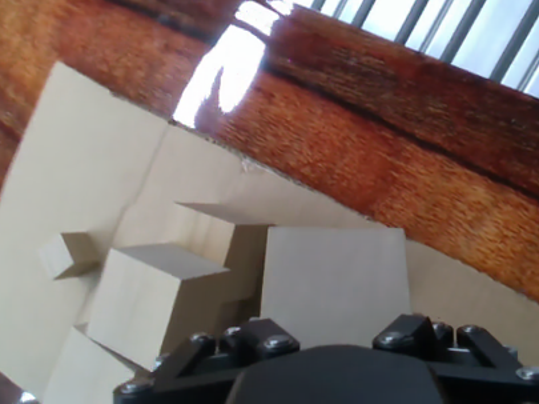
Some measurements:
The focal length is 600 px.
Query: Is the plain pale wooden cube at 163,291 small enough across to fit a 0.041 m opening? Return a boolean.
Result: false
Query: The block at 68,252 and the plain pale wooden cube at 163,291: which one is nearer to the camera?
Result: the plain pale wooden cube
